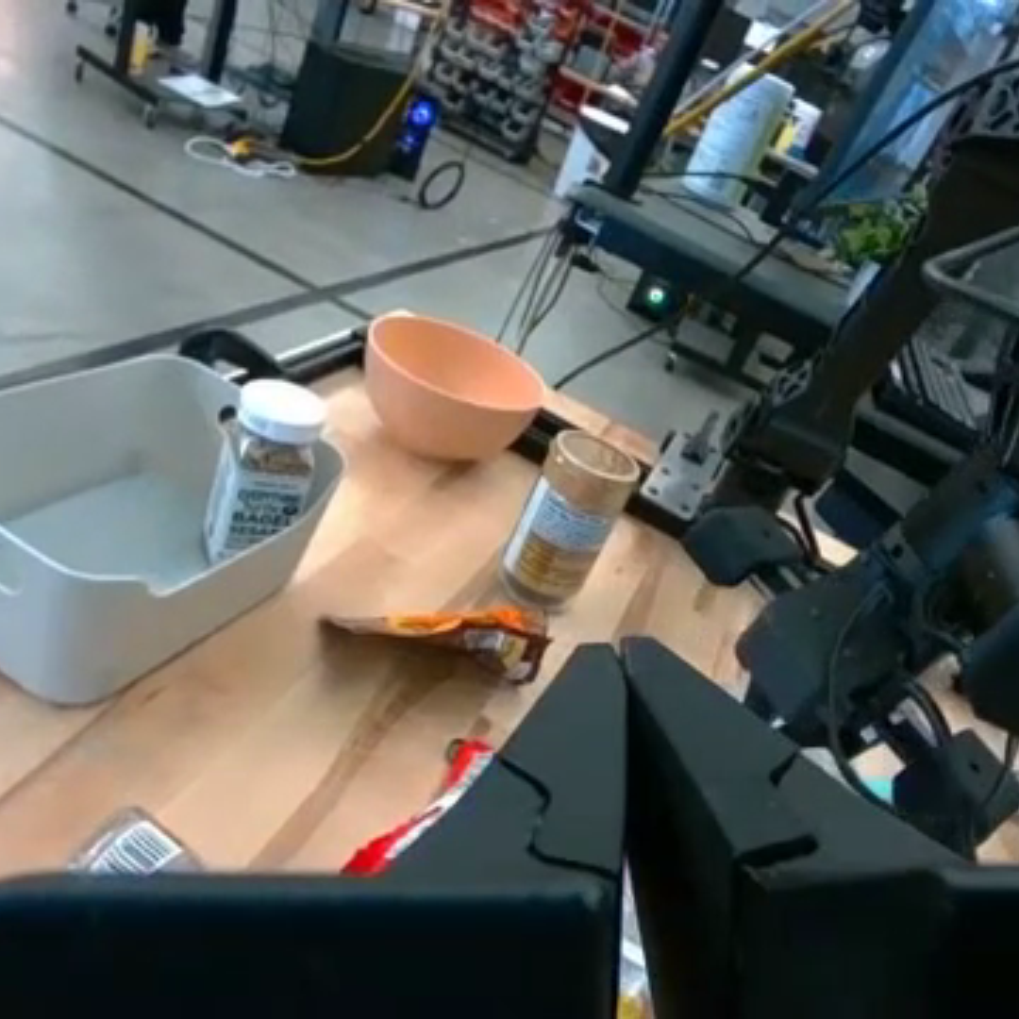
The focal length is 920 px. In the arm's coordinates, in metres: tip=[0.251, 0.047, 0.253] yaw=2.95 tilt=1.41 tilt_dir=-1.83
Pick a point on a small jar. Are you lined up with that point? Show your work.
Small jar: at (253, 508)
Going straight down, the gripper lands: below the image
Offset right in the image ≈ -0.086 m
Offset up in the image ≈ 0.344 m
Image right, in the arm's axes = (cos(yaw), sin(yaw)) = (cos(2.95), sin(2.95)) = (-0.982, 0.190)
Image up, in the arm's axes = (-sin(yaw), cos(yaw)) = (-0.190, -0.982)
Move = offset right × image right + offset up × image up = -0.086 × (-0.982, 0.190) + 0.344 × (-0.190, -0.982) = (0.019, -0.354) m
Goal = tip + move = (0.251, 0.047) + (0.019, -0.354) = (0.270, -0.307) m
Distance to move = √(0.019² + (-0.354)²) = 0.355 m
Lined up (within 0.02 m)? 0.355 ≥ 0.02, so no
